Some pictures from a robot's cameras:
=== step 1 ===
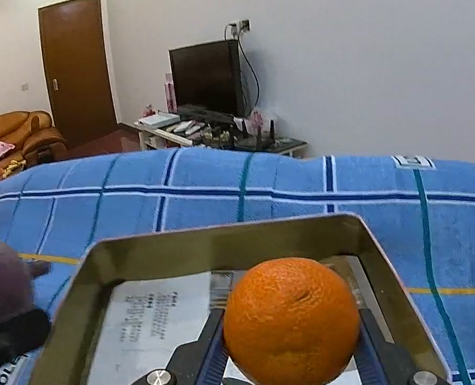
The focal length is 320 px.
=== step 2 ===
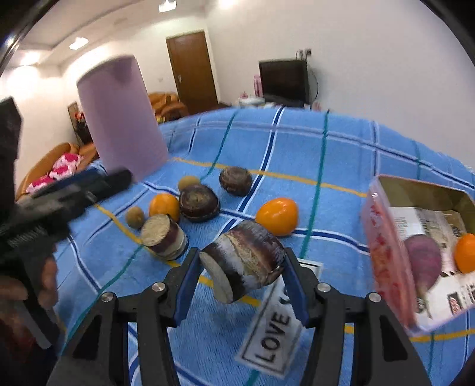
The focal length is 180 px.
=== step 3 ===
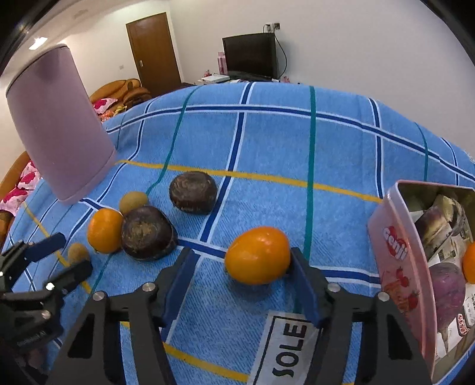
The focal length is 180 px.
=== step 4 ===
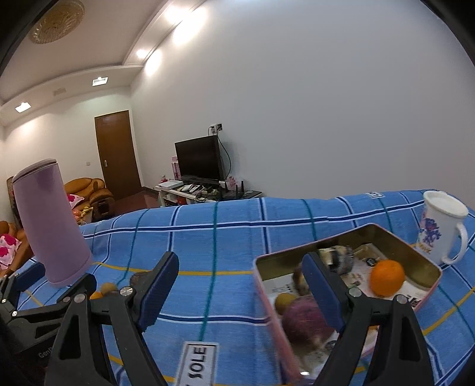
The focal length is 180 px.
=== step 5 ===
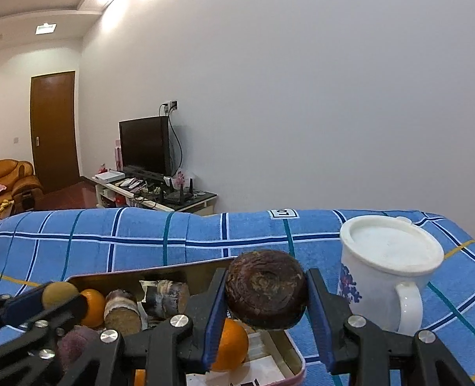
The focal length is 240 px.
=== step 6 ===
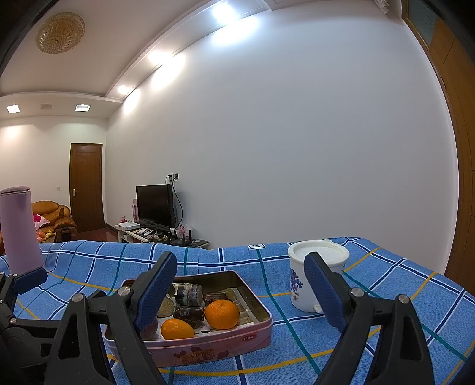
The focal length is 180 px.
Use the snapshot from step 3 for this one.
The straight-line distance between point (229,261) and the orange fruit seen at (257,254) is 1.8 cm.
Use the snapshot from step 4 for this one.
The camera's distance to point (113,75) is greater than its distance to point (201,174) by 46.9 cm.
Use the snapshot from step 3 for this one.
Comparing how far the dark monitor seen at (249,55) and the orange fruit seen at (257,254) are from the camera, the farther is the dark monitor.
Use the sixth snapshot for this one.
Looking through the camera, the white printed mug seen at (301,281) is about 24.2 cm away.
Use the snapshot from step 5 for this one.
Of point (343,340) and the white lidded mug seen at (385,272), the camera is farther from the white lidded mug seen at (385,272).
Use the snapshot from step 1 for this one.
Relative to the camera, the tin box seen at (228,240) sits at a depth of 23.0 cm.
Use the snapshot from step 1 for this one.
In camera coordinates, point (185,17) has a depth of 214.3 cm.
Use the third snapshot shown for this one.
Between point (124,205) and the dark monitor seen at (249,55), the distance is 182.8 cm.
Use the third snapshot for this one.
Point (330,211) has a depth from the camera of 14.0 cm.
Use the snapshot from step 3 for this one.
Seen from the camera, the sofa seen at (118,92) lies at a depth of 235.6 cm.
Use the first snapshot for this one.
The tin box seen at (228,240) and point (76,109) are 453.8 cm apart.
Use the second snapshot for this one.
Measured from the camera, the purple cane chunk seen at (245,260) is 9.1 cm away.
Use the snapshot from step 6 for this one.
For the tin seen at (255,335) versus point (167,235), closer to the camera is the tin seen at (255,335).
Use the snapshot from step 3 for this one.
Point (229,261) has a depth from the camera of 10.5 cm.
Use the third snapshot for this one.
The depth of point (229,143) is 18.7 cm.
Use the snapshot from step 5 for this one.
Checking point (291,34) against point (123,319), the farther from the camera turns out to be point (291,34).
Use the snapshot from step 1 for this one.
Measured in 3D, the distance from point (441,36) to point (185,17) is 185.6 cm.
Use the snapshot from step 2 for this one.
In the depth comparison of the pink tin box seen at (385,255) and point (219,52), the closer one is the pink tin box seen at (385,255).
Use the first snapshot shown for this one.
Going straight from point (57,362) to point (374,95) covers 131.1 cm.
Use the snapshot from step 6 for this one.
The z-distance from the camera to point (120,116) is 287.3 cm.
